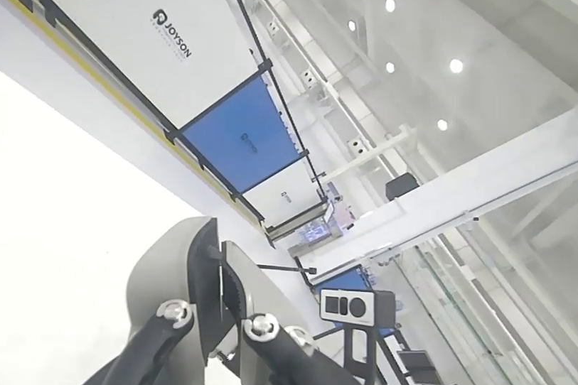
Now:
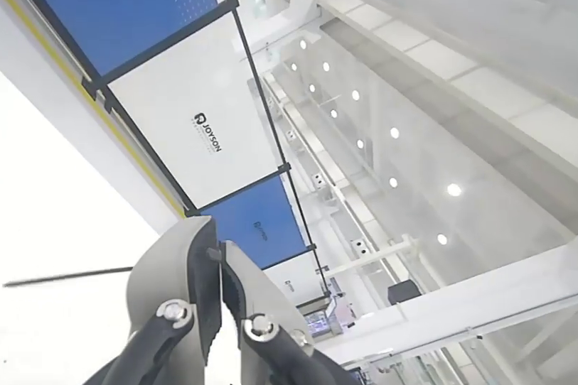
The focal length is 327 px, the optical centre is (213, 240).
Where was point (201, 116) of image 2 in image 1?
[161, 13]
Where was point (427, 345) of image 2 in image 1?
[425, 234]
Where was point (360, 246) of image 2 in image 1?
[357, 146]
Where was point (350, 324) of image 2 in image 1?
[350, 226]
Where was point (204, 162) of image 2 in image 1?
[175, 72]
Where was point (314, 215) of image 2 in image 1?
[306, 120]
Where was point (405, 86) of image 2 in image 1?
out of view
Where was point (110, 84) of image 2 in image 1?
out of view
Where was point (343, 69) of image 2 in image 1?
out of view
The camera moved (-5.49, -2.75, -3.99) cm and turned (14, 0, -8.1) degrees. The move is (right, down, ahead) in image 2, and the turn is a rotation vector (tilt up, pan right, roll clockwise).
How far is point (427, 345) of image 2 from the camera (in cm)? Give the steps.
In image 1: (425, 234)
Lens distortion: small
Corrected for the turn = (425, 234) rotated by (-14, 0, 8.1) degrees = (426, 347)
Parallax in y = 347 - 345 = 2 px, too small to triangulate
Depth ≈ 313.1 cm
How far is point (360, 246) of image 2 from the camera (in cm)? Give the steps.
In image 1: (357, 146)
Lens distortion: small
Corrected for the turn = (357, 146) rotated by (-14, 0, 8.1) degrees = (358, 248)
Parallax in x = 358 - 360 = -2 px, too small to triangulate
Depth ≈ 482.5 cm
